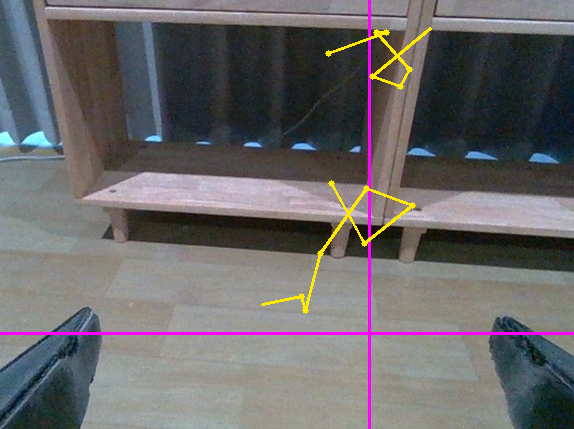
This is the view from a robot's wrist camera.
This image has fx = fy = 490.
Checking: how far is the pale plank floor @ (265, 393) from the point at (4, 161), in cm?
101.9cm.

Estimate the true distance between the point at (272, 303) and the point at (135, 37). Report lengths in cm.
70.4cm.

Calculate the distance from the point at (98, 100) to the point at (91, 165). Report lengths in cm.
13.4cm.

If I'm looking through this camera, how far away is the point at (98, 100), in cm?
98.6cm.

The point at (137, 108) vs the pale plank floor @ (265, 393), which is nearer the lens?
The pale plank floor @ (265, 393).

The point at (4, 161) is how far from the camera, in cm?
128.6cm.

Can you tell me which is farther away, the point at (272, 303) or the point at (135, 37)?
The point at (135, 37).

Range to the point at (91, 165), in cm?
98.8cm.

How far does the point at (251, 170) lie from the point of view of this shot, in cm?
111.7cm.

